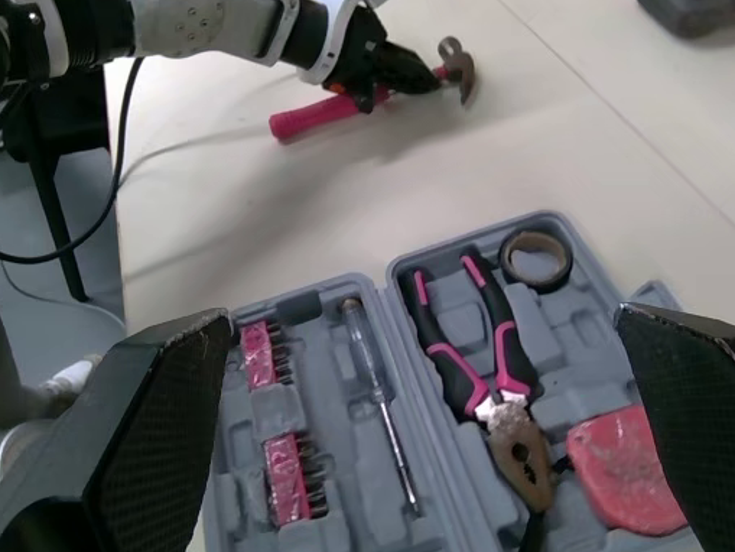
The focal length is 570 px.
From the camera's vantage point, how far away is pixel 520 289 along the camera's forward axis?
33.6 cm

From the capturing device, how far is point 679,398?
83 mm

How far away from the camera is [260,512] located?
282mm

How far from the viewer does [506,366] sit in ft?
0.994

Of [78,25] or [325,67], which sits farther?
[325,67]

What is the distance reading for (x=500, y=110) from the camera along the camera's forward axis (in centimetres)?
45.4

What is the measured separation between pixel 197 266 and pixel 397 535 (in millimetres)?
237

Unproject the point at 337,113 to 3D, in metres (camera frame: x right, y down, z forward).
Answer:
(-0.025, -0.136, 0.473)

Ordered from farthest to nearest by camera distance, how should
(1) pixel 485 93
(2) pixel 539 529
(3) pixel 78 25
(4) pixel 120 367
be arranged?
(1) pixel 485 93
(3) pixel 78 25
(2) pixel 539 529
(4) pixel 120 367

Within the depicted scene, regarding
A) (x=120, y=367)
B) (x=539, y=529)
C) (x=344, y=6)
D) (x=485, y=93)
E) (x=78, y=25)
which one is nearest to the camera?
(x=120, y=367)

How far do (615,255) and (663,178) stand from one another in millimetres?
79

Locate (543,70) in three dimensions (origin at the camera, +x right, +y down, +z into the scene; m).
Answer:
(0.150, -0.176, 0.478)

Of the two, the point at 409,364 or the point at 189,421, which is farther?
the point at 409,364

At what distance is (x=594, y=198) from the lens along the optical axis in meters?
0.384

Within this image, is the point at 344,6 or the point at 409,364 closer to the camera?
the point at 409,364

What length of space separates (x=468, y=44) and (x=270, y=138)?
7.95 inches

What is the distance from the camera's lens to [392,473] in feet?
0.932

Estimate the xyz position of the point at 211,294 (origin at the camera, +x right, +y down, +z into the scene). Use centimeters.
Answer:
(-10.8, 1.2, 39.2)

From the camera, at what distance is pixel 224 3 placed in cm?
35.9

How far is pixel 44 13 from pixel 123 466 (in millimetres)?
317

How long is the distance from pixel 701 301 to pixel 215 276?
31.2 centimetres

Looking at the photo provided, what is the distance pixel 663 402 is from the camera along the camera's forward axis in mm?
87

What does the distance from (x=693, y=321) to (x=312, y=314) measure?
0.286 m
